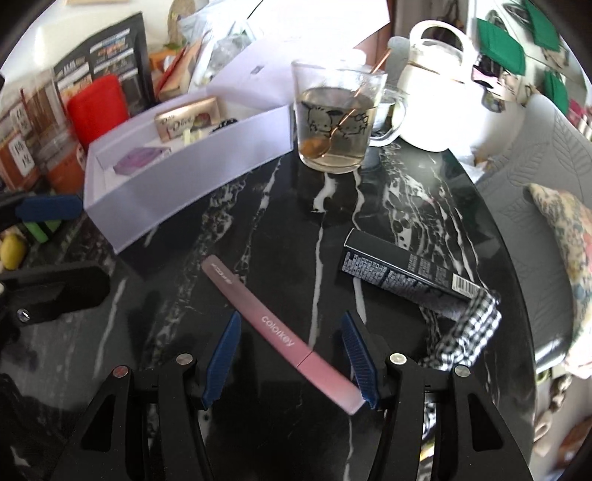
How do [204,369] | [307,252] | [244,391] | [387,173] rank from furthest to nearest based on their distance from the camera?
[387,173]
[307,252]
[244,391]
[204,369]

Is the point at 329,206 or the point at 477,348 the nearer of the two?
the point at 477,348

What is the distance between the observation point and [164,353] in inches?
4.63

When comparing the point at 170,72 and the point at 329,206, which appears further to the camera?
the point at 170,72

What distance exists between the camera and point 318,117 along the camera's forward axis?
17.7cm

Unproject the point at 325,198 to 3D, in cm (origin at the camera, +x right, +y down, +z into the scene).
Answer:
(2.6, -3.8, 20.4)

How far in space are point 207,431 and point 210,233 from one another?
14.7cm

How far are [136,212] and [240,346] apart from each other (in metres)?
0.144

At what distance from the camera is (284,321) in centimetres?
13.5

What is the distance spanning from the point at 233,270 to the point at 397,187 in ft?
0.587

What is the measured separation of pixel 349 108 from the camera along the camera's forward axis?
163 mm

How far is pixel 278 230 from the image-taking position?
0.181 meters

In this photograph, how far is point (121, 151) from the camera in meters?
0.271

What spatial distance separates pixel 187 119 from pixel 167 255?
235 mm

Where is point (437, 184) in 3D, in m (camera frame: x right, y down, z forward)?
(0.166, -0.068, 0.227)

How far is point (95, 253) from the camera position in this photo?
16.8 centimetres

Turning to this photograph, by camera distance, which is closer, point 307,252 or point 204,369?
point 204,369

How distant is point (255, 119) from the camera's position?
0.196 meters

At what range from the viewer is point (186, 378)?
63 mm

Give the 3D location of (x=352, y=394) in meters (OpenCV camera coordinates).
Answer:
(0.030, 0.079, 0.097)

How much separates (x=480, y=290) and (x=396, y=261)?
0.058 m

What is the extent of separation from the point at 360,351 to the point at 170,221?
18.9cm

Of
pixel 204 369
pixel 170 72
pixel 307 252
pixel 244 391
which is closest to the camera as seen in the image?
pixel 204 369
